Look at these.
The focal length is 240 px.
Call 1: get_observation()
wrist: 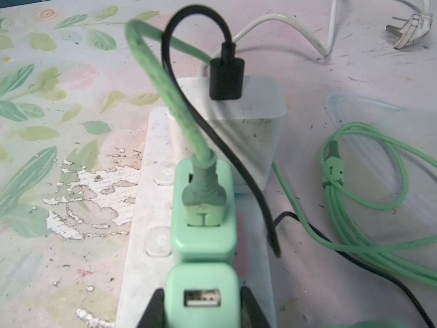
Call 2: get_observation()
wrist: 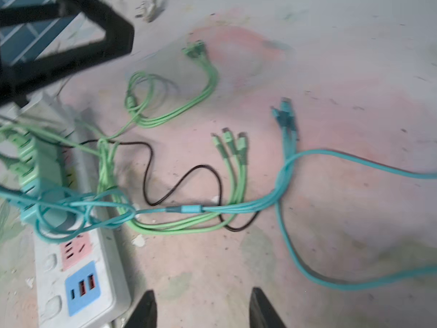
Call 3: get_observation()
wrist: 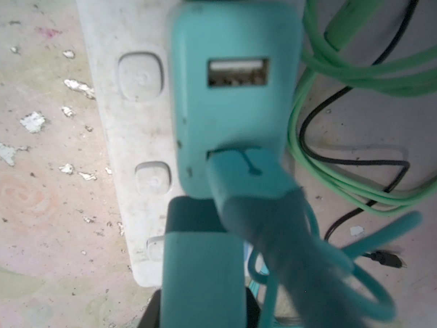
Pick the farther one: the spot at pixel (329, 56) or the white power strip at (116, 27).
The spot at pixel (329, 56), it's more distant.
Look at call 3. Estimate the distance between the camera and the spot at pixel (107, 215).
15.1 cm or so.
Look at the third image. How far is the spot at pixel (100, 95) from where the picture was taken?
I'd estimate 8.8 cm.
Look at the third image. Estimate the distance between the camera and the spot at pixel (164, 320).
The spot at pixel (164, 320) sits about 7.2 cm away.
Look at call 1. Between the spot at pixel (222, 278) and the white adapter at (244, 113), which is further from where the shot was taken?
That's the white adapter at (244, 113).
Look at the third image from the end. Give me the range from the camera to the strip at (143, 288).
The strip at (143, 288) sits about 11.5 cm away.
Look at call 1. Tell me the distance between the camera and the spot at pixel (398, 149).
22.5 cm from the camera.
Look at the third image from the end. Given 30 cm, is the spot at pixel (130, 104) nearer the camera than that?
yes
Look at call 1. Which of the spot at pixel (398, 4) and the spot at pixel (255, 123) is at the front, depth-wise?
The spot at pixel (255, 123) is in front.
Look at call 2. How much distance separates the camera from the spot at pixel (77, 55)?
Close to 11.2 cm.
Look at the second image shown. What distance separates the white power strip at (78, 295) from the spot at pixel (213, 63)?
Close to 31.6 cm.
